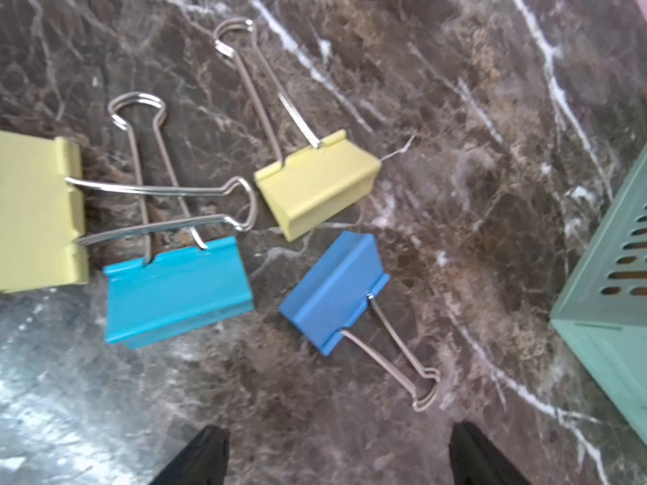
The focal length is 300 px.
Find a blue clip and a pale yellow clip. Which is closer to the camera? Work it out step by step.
Blue clip: at (325, 304), depth ≈ 13.5 cm
Pale yellow clip: at (11, 210), depth ≈ 10.1 cm
Compare the depths: 10.1 < 13.5
Closer: pale yellow clip
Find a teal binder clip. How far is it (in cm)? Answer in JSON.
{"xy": [172, 293], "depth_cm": 11.7}
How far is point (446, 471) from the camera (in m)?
0.17
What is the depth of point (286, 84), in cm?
15.2
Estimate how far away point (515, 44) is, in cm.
20.4
